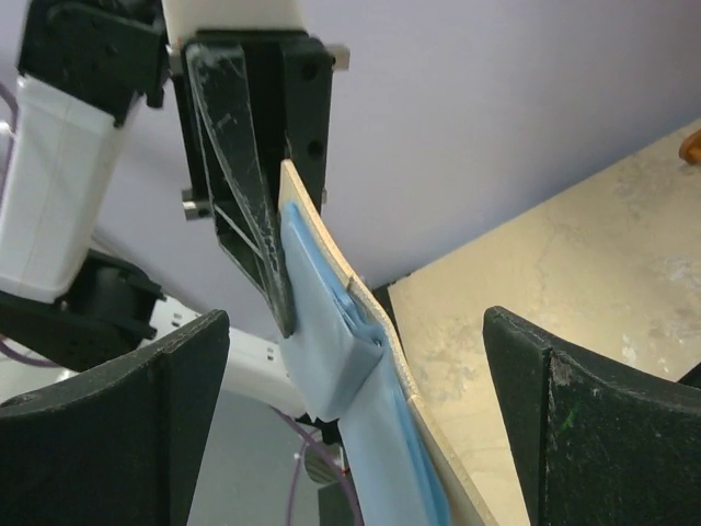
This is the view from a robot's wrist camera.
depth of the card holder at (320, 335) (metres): 0.163
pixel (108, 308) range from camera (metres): 0.375
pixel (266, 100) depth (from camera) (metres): 0.190
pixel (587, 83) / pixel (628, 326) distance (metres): 0.348
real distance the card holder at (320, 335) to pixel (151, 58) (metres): 0.184
